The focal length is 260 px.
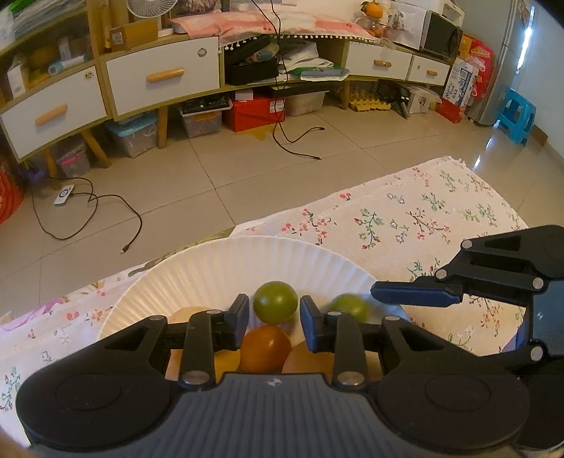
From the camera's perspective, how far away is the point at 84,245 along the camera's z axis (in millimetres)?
591

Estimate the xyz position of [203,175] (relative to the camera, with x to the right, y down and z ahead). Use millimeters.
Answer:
(-220, -203, 781)

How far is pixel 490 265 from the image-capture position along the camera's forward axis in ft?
0.380

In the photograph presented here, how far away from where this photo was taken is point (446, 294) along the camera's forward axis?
11.9cm

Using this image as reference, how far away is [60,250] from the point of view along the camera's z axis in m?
0.572

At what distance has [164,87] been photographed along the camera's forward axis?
2.217 feet

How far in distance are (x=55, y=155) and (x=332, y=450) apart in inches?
40.86

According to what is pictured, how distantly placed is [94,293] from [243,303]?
15.0 cm

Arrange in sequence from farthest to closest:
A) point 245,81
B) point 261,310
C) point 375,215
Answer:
point 245,81
point 375,215
point 261,310

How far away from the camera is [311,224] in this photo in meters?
0.247

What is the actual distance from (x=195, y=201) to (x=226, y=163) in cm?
19.5

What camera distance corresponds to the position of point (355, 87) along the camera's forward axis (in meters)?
1.177

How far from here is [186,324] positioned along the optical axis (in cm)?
9.9

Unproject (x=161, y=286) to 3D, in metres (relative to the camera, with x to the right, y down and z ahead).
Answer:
(-0.075, 0.031, 0.163)

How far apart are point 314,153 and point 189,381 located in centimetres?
91.6

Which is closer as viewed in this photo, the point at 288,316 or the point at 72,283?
the point at 288,316

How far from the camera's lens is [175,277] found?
169mm

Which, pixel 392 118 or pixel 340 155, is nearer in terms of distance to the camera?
pixel 340 155

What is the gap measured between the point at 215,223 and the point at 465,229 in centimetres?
56.2

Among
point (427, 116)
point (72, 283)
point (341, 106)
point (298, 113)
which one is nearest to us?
point (72, 283)

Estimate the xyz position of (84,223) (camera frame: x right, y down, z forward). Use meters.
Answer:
(-0.565, -0.051, 0.634)

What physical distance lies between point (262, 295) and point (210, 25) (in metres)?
0.856
